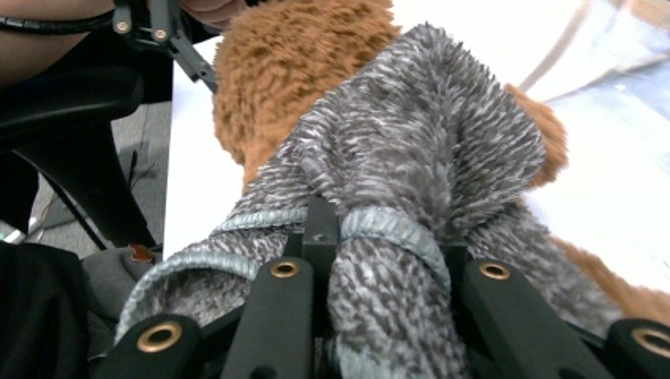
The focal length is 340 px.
Does the grey garment at pixel column 427, row 158 lie beyond 20 cm of the camera? Answer yes or no.
no
Does point column 86, row 89 lie beyond 60 cm of the camera? Answer yes or no.
no
Does point column 128, row 202 lie beyond 60 cm of the camera? Answer yes or no.
no
Does point column 327, row 177 lie beyond 22 cm of the camera? Answer yes or no.
no
Does point column 250, row 270 lie beyond 20 cm of the camera? Answer yes or no.
no
Does point column 577, row 142 lie beyond 20 cm of the camera? Answer yes or no.
yes
